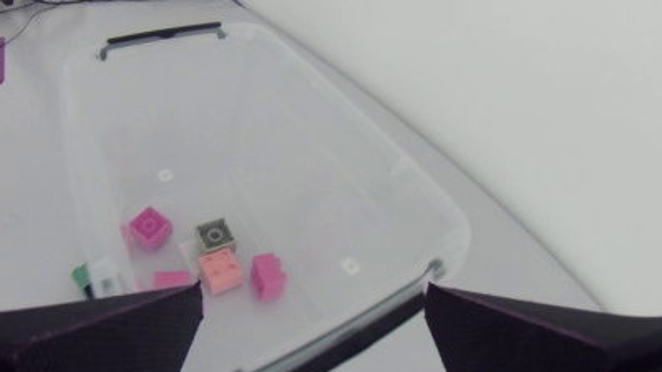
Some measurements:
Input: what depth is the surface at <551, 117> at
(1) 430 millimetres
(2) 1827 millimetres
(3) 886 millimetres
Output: 1
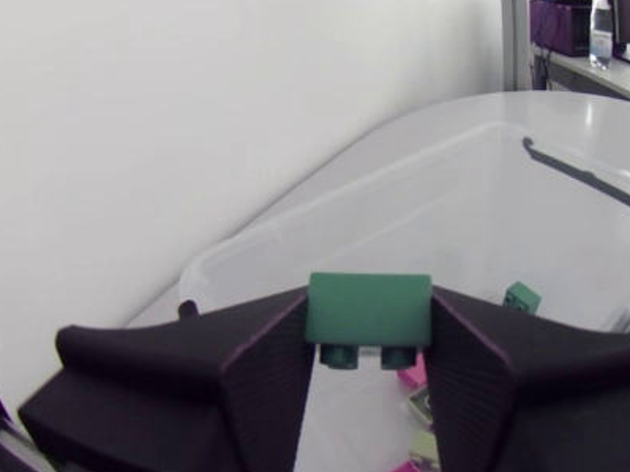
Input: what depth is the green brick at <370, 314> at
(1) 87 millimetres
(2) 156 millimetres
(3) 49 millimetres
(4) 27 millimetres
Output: 1
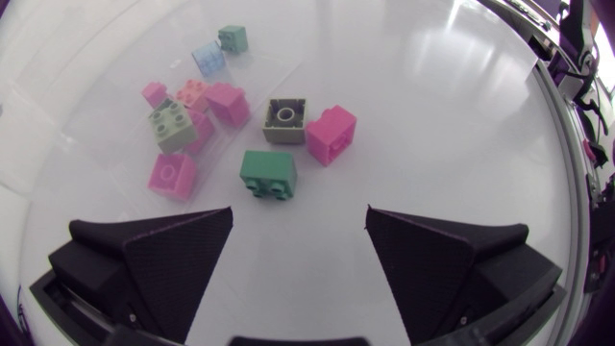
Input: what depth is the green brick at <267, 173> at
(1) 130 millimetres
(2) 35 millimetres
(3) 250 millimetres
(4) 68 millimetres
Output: 1
